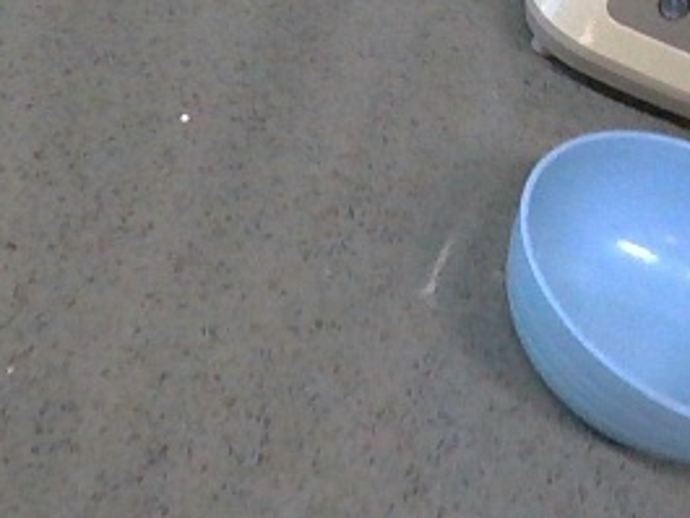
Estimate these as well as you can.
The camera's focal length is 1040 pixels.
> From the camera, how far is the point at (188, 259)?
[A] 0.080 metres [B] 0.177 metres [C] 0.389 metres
C
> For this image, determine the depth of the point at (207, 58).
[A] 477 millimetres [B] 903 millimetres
A
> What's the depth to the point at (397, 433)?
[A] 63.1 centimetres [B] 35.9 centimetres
B
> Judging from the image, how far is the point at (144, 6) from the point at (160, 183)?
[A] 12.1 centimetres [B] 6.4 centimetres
A
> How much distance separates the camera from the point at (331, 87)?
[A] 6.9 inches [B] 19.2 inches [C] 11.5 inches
B
